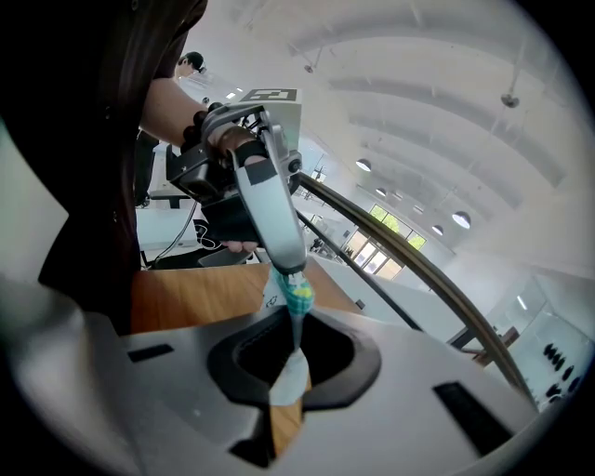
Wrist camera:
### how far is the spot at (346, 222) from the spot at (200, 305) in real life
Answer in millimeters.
7924 millimeters

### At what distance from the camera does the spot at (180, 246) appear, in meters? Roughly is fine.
0.61 meters

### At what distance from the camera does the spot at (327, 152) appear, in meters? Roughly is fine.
5.30 meters

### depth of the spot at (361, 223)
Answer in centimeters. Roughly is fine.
61 centimeters

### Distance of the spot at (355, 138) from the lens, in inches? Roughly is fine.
180 inches

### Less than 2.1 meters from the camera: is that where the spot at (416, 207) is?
nope

